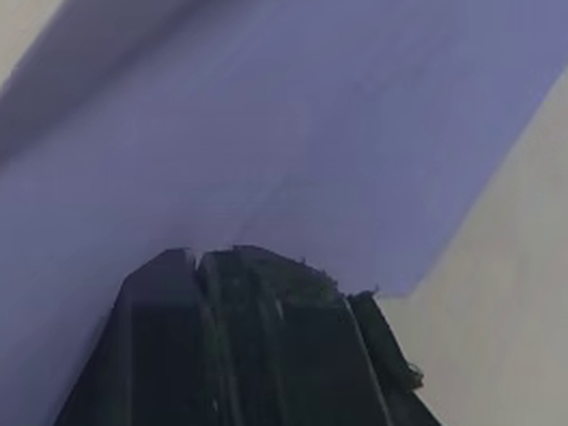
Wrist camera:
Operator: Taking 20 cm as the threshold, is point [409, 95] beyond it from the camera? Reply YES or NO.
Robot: NO
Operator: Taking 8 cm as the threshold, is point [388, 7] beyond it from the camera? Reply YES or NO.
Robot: YES
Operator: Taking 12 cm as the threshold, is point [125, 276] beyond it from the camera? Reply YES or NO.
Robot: NO
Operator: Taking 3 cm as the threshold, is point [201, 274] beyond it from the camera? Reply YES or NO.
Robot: YES
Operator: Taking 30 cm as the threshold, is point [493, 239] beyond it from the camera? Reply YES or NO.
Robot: NO
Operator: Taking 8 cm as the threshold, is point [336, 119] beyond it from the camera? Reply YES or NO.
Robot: YES
